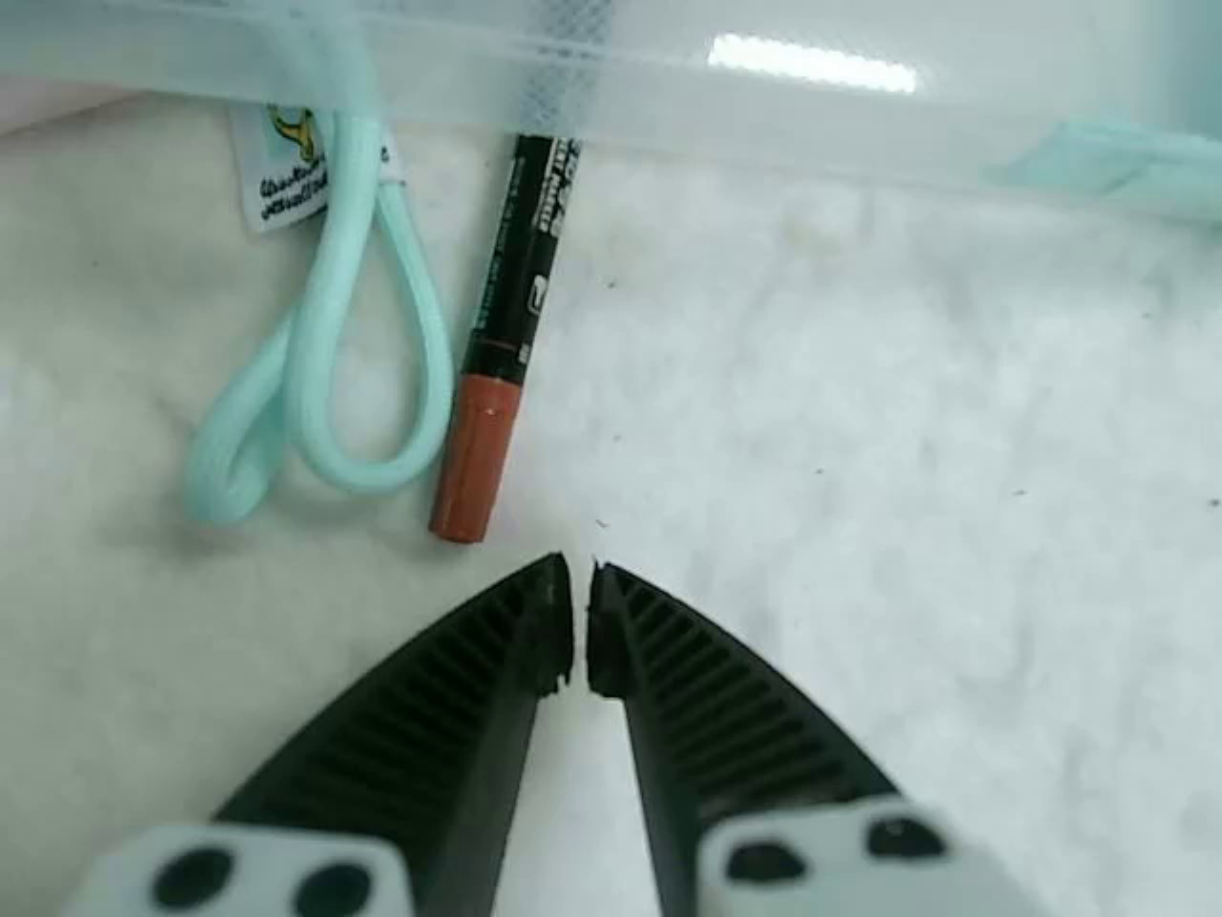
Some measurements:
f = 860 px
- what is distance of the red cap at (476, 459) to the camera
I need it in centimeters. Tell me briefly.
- The red cap at (476, 459) has a depth from the camera of 15.0 centimeters.
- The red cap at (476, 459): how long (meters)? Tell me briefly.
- The true length of the red cap at (476, 459), not its pixel size, is 0.029 meters.
